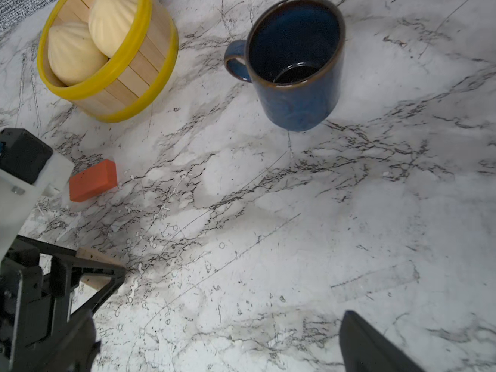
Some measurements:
Seen from the camera, does reaching the mug from its right put the hand between the orange block near (95, 180) and the mug?
A) yes
B) no
-> B) no
If someone wants to set a spoon beside the mug on the side opposite the gripper, which side, left or right, in the camera's view should they use?
A) left
B) right
-> B) right
If only the right half of the picture were kept, would the orange block near (95, 180) be cropped out?
A) no
B) yes
-> B) yes
Which side edge of the image is the basket near (127, 83) not close to, left or right?
A) right
B) left
-> A) right
Would the horizontal pixel coordinate of the centre be larger than that of the basket near (127, 83)?
A) no
B) yes
-> B) yes
